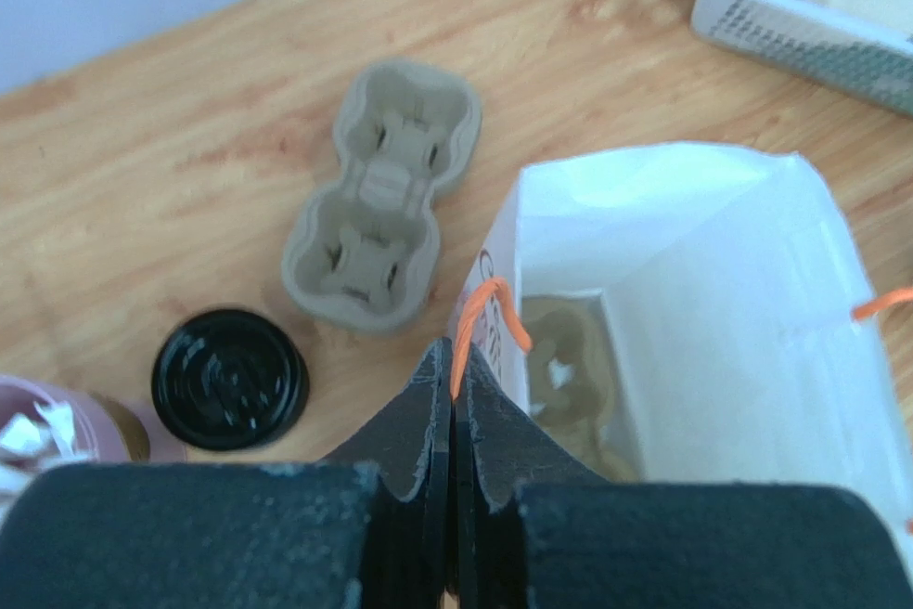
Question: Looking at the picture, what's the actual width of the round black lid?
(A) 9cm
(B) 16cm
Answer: A

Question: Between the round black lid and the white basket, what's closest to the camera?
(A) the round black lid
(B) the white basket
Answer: A

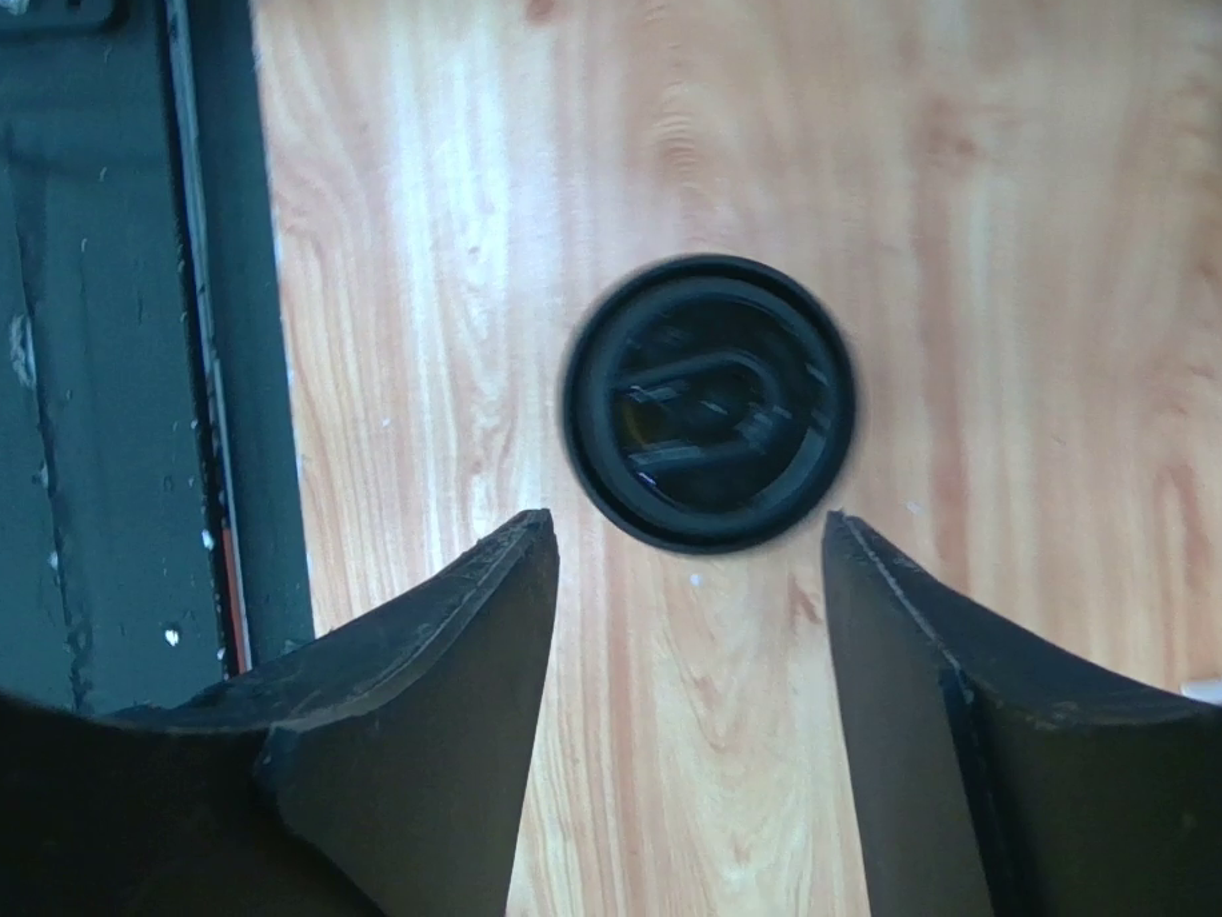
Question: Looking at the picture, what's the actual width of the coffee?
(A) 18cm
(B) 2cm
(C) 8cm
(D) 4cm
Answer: C

